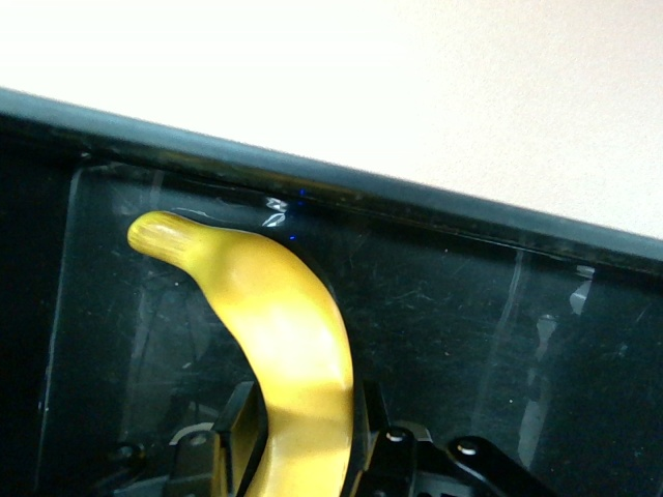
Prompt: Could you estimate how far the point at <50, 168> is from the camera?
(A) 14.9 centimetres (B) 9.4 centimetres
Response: A

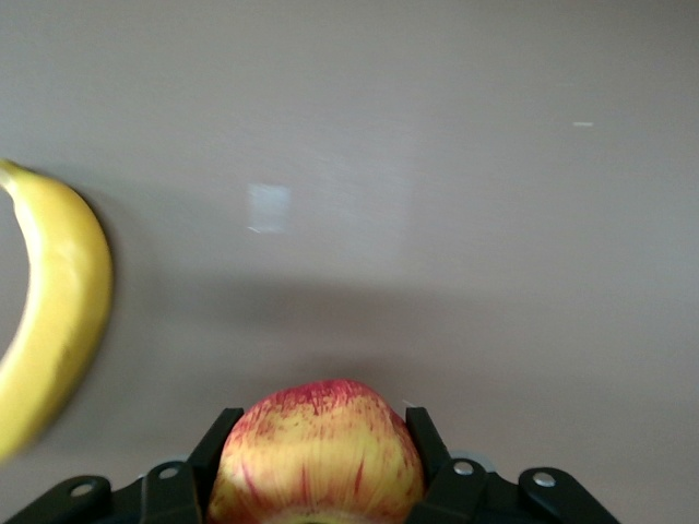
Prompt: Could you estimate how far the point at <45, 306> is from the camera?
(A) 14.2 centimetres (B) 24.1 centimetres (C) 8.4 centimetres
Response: B

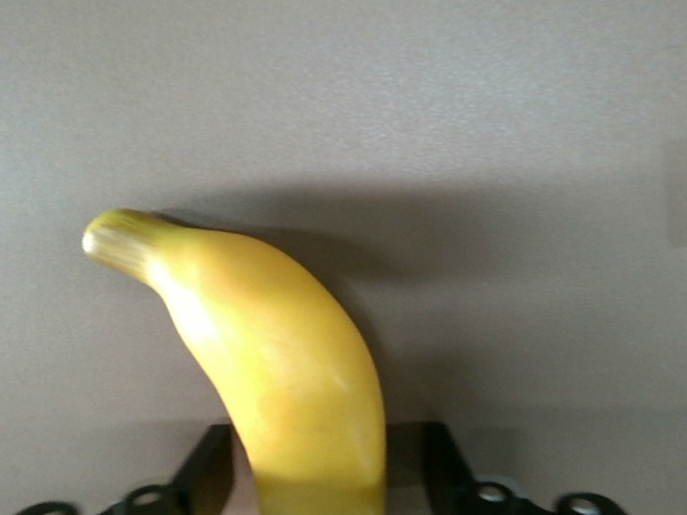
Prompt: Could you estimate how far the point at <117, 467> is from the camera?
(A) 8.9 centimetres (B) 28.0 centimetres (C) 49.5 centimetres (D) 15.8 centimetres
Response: D

